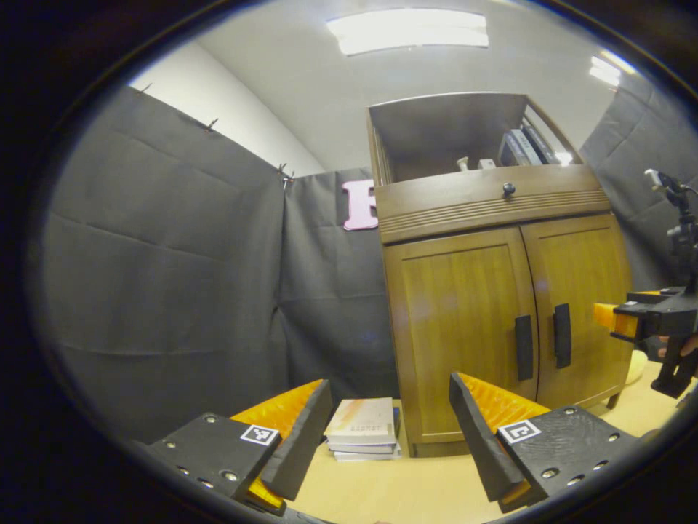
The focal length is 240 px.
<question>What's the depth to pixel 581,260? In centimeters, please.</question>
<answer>26.4cm</answer>
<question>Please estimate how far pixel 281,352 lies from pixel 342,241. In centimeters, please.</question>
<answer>68.1cm</answer>
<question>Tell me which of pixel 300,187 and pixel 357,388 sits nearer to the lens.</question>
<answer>Pixel 357,388</answer>
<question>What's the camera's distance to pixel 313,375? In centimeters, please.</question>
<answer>100.1cm</answer>
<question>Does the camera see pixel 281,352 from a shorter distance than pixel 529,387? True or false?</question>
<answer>False</answer>
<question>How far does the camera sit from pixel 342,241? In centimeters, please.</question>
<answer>114.8cm</answer>
